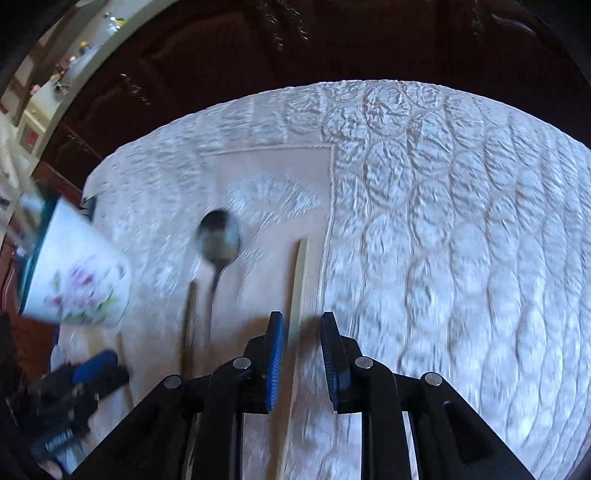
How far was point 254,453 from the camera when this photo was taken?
4.06 inches

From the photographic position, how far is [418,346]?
105 mm

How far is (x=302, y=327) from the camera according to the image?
0.125 meters

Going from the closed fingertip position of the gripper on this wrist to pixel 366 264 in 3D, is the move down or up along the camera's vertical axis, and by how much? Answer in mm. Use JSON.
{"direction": "up", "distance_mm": 35}

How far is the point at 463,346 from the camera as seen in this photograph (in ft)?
0.315

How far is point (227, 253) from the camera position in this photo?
0.150 metres

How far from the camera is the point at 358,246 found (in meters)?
0.131

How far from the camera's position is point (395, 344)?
10.9 centimetres

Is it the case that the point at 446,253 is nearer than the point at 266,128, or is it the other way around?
the point at 446,253

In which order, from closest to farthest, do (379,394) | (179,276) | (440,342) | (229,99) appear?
(379,394)
(440,342)
(179,276)
(229,99)

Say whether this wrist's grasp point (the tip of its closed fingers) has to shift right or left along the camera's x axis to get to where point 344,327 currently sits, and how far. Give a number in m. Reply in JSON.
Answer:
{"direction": "right", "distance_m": 0.025}

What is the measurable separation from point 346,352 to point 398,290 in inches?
2.06

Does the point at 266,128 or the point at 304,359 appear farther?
the point at 266,128

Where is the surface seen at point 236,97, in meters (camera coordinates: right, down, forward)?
(-0.153, -0.415, 0.448)

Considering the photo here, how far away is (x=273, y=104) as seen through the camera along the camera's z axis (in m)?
0.136

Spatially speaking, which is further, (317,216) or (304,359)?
(317,216)

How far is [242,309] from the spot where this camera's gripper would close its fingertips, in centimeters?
3.8

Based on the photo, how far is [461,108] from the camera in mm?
95

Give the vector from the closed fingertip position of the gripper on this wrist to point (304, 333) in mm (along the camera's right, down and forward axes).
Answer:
(3, 3, -5)

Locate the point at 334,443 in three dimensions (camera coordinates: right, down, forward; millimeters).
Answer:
(20, 100, 96)

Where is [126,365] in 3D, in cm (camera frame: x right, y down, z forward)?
(-15.8, 9.5, 15.0)

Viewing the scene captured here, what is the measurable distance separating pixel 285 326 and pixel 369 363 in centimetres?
6.2

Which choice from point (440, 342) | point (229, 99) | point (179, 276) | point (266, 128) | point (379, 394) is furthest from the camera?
point (229, 99)

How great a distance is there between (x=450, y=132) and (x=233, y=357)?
0.199 metres

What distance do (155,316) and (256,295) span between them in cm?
9.6

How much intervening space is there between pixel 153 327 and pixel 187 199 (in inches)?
4.49

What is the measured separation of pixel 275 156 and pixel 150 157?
0.148 m
